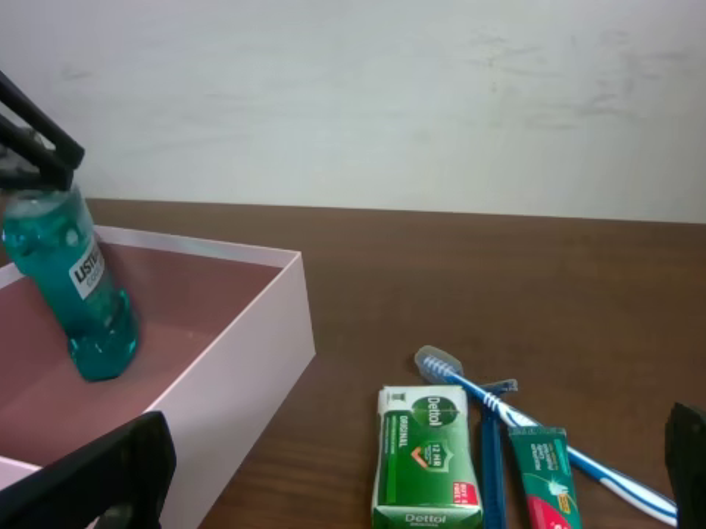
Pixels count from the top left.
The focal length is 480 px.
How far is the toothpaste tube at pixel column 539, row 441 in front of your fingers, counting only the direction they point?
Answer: 140 millimeters
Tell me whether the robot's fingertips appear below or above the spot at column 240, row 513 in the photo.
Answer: above
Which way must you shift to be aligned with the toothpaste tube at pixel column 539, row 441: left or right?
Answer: right
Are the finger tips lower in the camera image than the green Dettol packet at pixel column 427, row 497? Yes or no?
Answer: no
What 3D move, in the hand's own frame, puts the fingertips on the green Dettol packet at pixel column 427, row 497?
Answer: right: 12 millimeters, down: 133 millimeters, forward: 95 millimeters
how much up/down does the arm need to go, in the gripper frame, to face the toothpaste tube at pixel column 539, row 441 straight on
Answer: down: 141 millimeters
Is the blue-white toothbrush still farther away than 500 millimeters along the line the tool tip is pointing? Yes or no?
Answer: no
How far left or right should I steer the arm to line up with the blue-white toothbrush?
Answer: right: 26 millimeters
